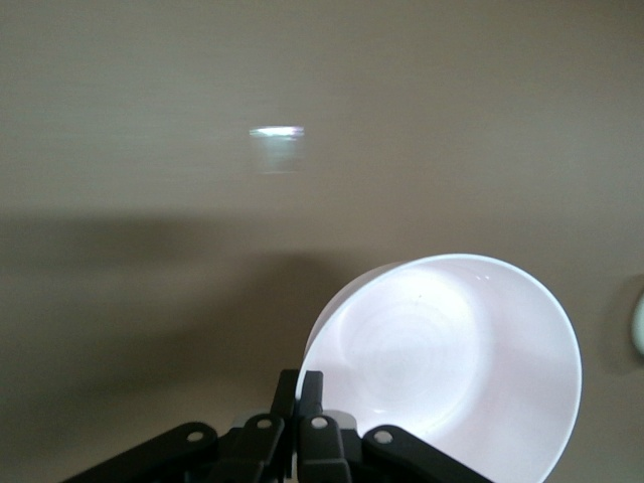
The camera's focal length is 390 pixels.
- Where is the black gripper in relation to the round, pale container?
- The gripper is at the container's lower left rim.
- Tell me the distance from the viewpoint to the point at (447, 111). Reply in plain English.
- About 29.4 centimetres.
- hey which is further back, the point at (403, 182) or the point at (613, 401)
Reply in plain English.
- The point at (613, 401), it's more distant.
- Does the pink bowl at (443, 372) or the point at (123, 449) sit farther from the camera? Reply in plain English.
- the point at (123, 449)
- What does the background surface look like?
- It is a plain, smooth, greyish-beige surface with soft shadows.
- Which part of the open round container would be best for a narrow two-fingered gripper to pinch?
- Rim
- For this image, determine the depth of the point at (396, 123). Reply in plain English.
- That's 28.0 centimetres.
